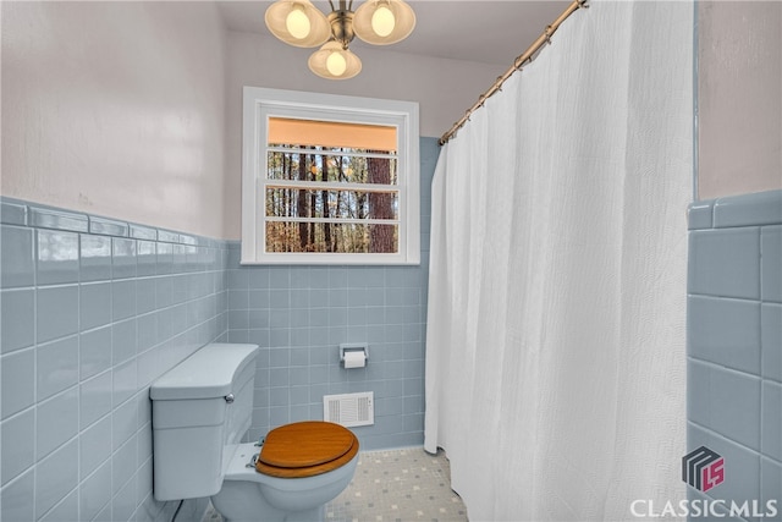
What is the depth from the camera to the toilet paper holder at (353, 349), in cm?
220.5
